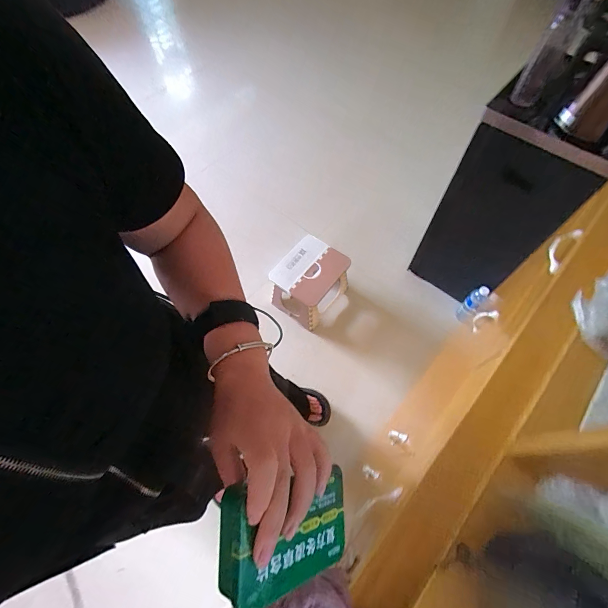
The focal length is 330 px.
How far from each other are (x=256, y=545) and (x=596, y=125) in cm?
115.3

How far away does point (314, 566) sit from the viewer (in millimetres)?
249

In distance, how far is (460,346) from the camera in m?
1.45

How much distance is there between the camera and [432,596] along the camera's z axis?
1.055 feet

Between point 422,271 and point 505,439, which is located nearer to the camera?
point 505,439

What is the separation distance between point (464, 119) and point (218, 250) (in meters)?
1.03

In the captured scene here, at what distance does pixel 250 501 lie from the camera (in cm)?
21.0

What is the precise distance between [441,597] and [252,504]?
252 mm

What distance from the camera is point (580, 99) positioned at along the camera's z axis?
80.1cm

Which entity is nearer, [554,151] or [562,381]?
[562,381]

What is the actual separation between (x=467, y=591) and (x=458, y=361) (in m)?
1.24

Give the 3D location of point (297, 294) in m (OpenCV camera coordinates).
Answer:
(-0.028, -0.039, 1.307)

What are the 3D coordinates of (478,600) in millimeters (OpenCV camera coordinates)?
(165, 280, 312)

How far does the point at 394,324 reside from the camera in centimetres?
164.5

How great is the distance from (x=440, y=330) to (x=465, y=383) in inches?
9.98

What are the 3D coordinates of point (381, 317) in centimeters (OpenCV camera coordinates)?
(39.1, 6.7, 167.3)

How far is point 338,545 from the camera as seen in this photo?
268mm

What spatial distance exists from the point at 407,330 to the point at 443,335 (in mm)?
167

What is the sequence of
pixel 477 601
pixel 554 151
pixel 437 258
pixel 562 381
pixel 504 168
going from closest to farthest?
1. pixel 477 601
2. pixel 562 381
3. pixel 554 151
4. pixel 504 168
5. pixel 437 258

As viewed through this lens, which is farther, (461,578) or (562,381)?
(562,381)

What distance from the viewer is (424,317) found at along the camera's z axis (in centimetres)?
157.7

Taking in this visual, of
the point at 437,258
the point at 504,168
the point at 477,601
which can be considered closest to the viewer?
the point at 477,601

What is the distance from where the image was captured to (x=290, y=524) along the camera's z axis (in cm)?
22.4
